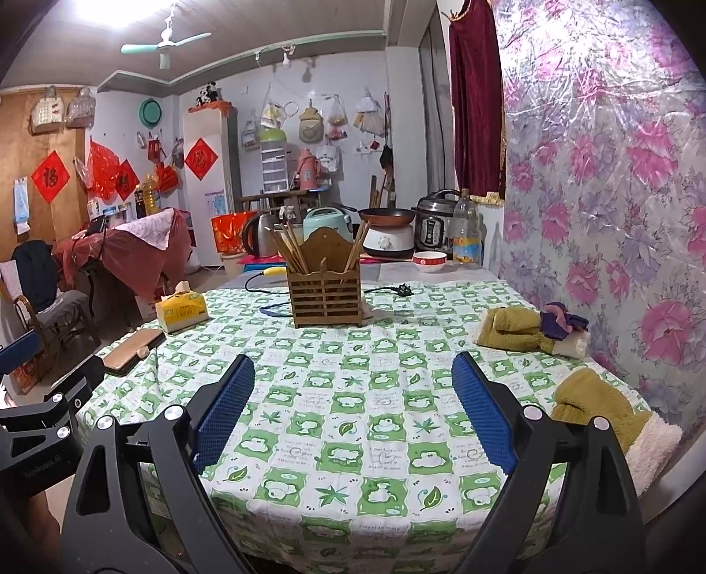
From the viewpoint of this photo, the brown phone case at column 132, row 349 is 0.400 m away.
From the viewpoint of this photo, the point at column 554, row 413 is 0.226 m away.
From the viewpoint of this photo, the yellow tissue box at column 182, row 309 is 0.541 m away.
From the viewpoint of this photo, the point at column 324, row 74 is 2.161 m away.
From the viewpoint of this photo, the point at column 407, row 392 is 0.340 m away.
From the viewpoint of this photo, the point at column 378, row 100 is 2.219 m away.
